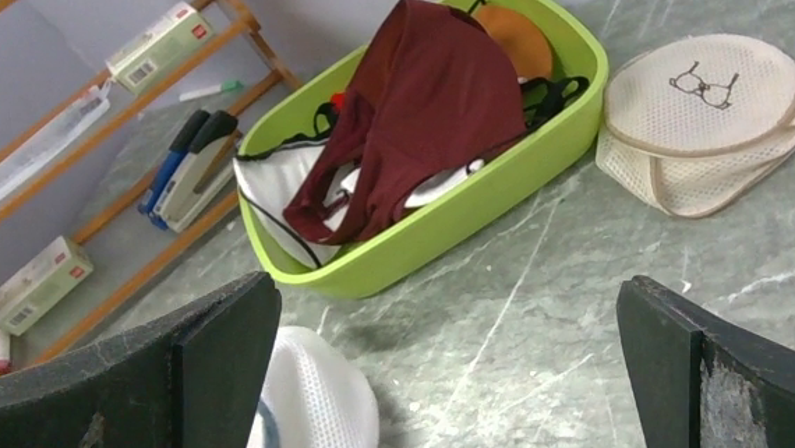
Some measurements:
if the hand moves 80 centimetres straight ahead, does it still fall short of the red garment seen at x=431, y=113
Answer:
No.
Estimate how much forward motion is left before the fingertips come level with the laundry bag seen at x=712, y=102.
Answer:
About 31.6 centimetres.
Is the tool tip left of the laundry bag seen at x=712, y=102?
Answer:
Yes.
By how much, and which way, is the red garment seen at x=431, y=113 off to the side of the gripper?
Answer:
3.0 centimetres left.
